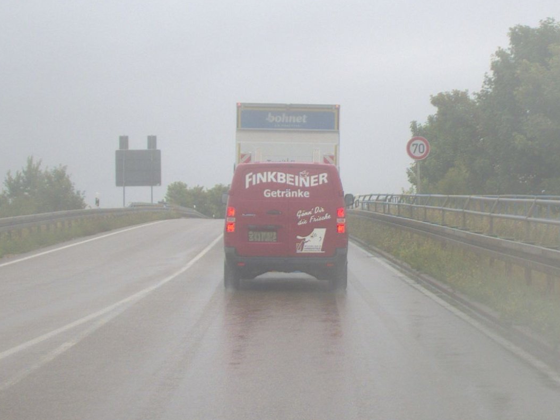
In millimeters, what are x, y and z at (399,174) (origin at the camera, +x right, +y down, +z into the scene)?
(2889, -858, 43950)

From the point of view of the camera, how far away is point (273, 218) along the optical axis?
85.7 feet

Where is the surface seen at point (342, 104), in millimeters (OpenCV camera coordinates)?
(1506, -2552, 44044)

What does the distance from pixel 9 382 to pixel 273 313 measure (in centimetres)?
1196

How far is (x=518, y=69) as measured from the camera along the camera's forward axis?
6405 centimetres

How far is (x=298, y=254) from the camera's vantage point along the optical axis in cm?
2613

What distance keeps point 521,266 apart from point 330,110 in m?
16.9

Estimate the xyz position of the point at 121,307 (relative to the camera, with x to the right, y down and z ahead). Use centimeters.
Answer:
(-198, 121, 2270)

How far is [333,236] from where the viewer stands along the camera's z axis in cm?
2610

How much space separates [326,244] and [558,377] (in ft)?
36.0

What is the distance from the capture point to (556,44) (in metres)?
63.2

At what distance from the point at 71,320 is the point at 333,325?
6.34 m

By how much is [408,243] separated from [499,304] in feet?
54.4

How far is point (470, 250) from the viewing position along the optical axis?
3376 centimetres

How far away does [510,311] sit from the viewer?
71.5 ft

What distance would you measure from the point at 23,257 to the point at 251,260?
12.5m

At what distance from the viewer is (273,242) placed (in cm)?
2615

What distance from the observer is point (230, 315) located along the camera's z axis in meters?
26.1
